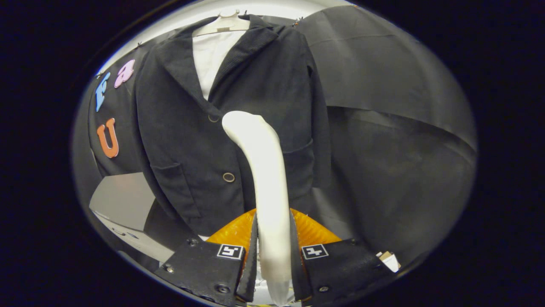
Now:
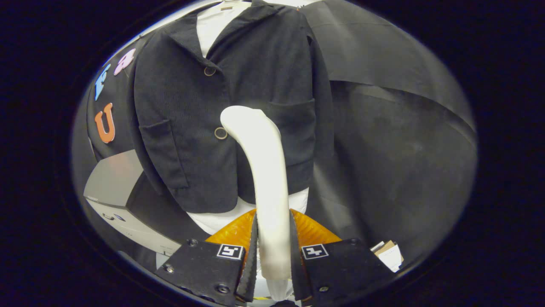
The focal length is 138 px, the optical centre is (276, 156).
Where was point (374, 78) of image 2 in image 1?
[372, 102]
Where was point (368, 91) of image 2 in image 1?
[366, 116]
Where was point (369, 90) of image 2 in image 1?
[367, 116]
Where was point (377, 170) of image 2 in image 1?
[373, 191]
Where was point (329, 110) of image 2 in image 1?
[326, 148]
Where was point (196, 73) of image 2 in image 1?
[201, 118]
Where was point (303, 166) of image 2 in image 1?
[302, 198]
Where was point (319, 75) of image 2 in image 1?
[318, 115]
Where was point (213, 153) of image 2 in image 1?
[222, 191]
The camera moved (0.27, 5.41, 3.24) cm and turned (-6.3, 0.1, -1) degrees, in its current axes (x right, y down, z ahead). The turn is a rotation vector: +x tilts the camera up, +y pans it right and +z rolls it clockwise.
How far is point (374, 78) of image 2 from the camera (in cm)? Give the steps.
In image 1: (372, 102)
Lens distortion: too large to triangulate
Depth by eye ≈ 26.8 cm
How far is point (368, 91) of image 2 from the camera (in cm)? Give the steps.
In image 1: (366, 116)
Lens distortion: too large to triangulate
Depth by eye ≈ 31.5 cm
